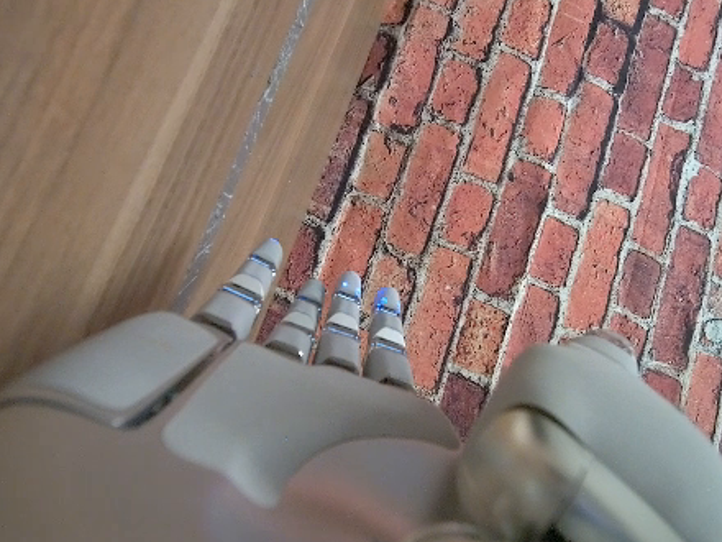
As for the spot at pixel (494, 360) and the spot at pixel (7, 4), the farther away is the spot at pixel (494, 360).
Along the camera's viewing axis, the spot at pixel (365, 97) is 52.8 cm out.
The range from the camera to the spot at pixel (276, 125) is 27.9 cm.
The straight-line distance between the spot at pixel (489, 63) and the spot at pixel (276, 125) is 39.7 cm.
From where the picture was taken, the spot at pixel (470, 257) is about 49.9 cm away.
The depth of the spot at pixel (489, 63) is 53.1 cm.
Along the camera's viewing axis, the spot at pixel (645, 124) is 53.7 cm out.
